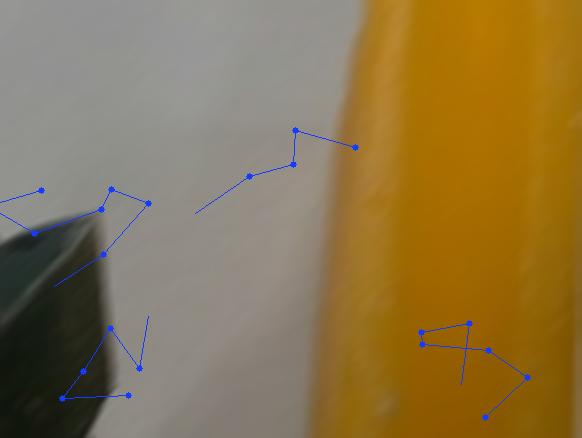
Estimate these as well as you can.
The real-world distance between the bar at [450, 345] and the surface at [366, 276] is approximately 0.012 meters.
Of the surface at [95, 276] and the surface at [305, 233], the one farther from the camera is the surface at [305, 233].
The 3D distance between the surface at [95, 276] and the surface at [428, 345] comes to 0.045 meters.
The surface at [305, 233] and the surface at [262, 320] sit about 0.020 meters from each other.
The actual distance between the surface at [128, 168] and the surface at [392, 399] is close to 0.098 meters.
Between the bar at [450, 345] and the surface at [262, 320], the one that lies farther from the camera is the surface at [262, 320].
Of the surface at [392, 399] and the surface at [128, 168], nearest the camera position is the surface at [392, 399].
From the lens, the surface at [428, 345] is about 0.089 meters away.
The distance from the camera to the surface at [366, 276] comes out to 0.092 meters.
